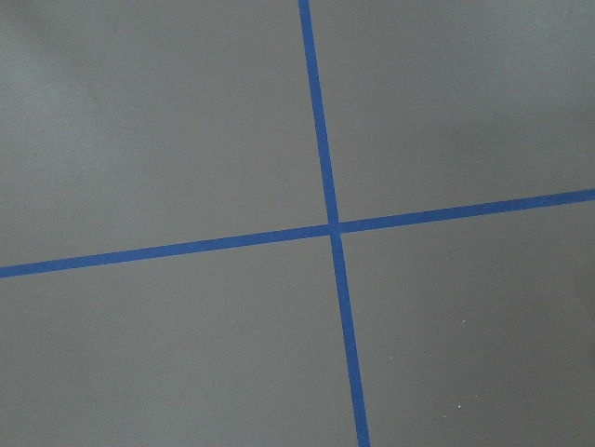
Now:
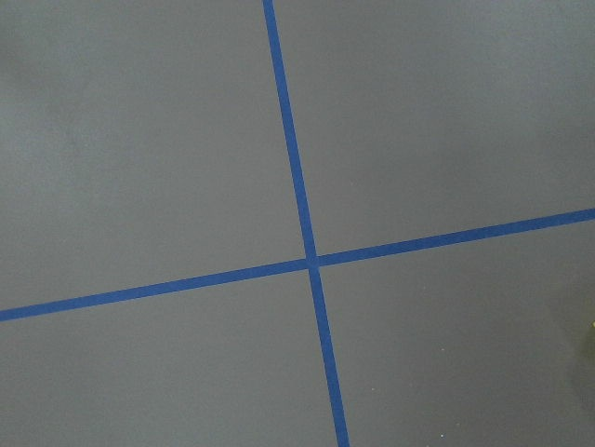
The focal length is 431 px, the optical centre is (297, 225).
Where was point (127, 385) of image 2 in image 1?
[142, 344]
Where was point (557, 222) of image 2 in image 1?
[584, 197]
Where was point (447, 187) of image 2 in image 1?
[474, 158]
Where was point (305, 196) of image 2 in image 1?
[329, 162]
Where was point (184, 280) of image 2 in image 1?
[203, 242]
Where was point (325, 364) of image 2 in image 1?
[344, 331]
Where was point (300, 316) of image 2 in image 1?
[320, 281]
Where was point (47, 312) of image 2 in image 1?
[63, 268]
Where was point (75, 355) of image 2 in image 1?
[90, 312]
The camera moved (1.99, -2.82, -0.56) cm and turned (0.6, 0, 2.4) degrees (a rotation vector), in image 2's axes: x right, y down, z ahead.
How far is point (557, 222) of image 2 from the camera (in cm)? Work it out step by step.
Same point in image 1: (584, 197)
Lens distortion: small
Corrected for the turn = (584, 197) rotated by (-0.6, 0, -2.4) degrees = (582, 190)
Disparity in y = 190 − 222 = -32 px
Pixels from centre = 190 − 225 = -35 px
Depth = (focal length × move down − pixels from centre × move ahead) / disparity = (431 × (-2.82) − (-35) × (-0.56)) / (-32) = (-1215.42 − 19.6) / (-32) = -1235.02 / (-32) = 38.6 cm
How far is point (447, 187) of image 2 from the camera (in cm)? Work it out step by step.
Same point in image 1: (474, 158)
Lens distortion: small
Corrected for the turn = (474, 158) rotated by (-0.6, 0, -2.4) degrees = (471, 155)
Disparity in y = 155 − 187 = -32 px
Pixels from centre = 155 − 225 = -70 px
Depth = (focal length × move down − pixels from centre × move ahead) / disparity = (431 × (-2.82) − (-70) × (-0.56)) / (-32) = (-1215.42 − 39.2) / (-32) = -1254.62 / (-32) = 39.2 cm
